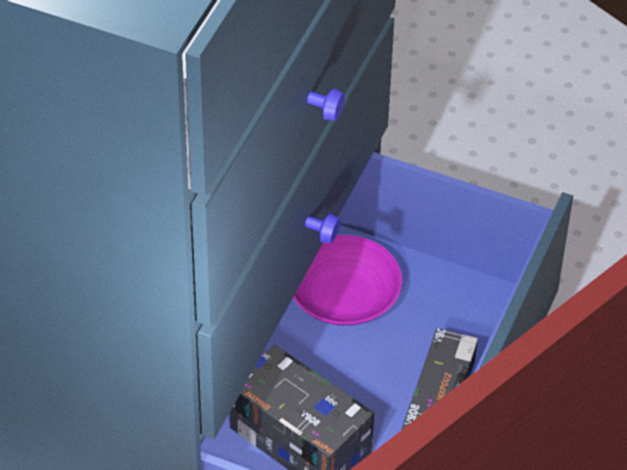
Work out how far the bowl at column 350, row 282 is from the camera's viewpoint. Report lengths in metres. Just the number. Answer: 2.3
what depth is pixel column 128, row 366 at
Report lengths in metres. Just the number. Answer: 1.9
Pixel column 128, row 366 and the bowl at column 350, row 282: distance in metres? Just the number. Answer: 0.4
